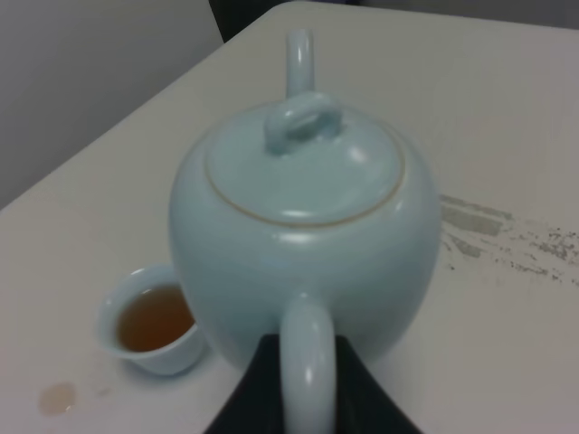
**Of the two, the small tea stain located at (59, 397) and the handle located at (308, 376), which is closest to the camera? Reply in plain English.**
The nearer to the camera, of the small tea stain located at (59, 397) and the handle located at (308, 376), is the handle.

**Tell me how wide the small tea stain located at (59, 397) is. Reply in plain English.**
For the small tea stain located at (59, 397), the width is 2.0 cm.

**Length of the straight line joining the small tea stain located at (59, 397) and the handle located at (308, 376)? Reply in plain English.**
The small tea stain located at (59, 397) and the handle located at (308, 376) sit about 24.2 cm from each other.

